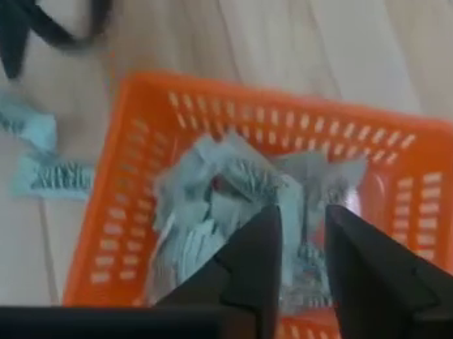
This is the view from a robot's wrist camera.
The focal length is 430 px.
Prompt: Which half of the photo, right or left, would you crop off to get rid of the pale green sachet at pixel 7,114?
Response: Left.

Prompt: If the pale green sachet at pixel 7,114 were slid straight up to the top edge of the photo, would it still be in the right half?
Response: No.

